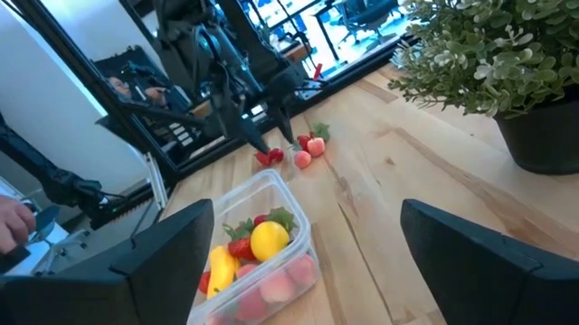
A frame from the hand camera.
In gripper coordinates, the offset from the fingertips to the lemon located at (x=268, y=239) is 33 mm to the left, 134 mm down and 172 mm forward.
